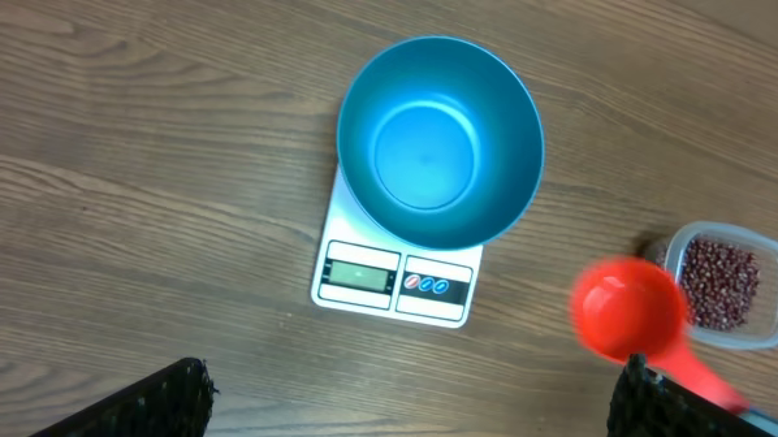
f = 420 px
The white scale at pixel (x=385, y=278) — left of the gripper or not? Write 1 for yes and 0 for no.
1
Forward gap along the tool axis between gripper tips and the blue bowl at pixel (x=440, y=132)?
About 32.3 cm, forward only.
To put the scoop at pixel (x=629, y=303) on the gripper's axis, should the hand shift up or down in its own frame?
The gripper should go down.
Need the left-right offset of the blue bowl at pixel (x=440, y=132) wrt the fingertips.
Looks like 2.0 cm right.
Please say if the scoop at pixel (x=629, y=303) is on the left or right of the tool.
For the scoop at pixel (x=629, y=303), it's right.
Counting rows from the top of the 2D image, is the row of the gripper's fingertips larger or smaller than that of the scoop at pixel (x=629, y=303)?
The row number is larger for the gripper's fingertips.
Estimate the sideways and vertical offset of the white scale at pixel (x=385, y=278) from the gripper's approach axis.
Move 3.0 cm left and 13.9 cm down.
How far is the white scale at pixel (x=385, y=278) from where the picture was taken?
Its depth is about 39.6 cm.
